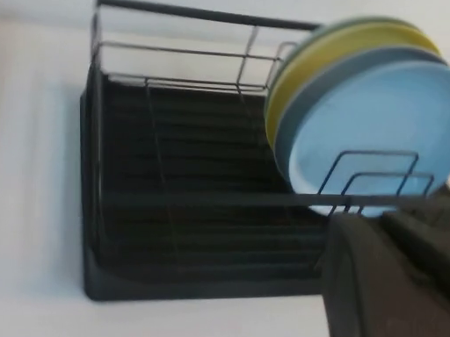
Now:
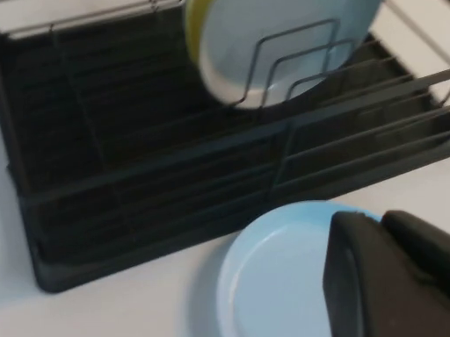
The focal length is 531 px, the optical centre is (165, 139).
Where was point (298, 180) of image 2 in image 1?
hidden
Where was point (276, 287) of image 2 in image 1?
out of view
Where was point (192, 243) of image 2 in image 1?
[228, 295]
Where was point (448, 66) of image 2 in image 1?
out of view
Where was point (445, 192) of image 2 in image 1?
out of view
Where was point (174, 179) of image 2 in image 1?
[225, 234]
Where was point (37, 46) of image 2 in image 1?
[131, 93]
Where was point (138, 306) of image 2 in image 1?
[167, 336]
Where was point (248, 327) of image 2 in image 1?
out of view
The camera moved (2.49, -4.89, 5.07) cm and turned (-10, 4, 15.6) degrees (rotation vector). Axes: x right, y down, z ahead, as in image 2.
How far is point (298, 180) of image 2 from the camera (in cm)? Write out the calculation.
Same point in image 1: hidden, so can't triangulate
Estimated depth ≈ 48.5 cm
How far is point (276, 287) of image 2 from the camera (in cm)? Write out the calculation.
Same point in image 1: out of view, so can't triangulate
Estimated depth ≈ 43.7 cm
